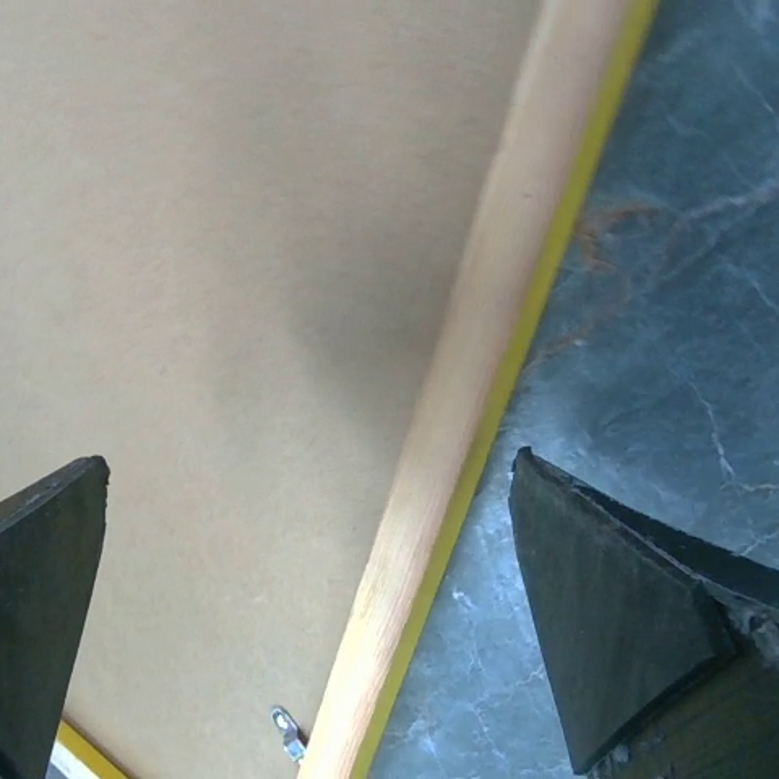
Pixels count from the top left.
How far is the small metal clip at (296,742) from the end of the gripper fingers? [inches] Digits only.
4.6
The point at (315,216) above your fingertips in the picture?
yes
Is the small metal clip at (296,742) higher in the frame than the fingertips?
no
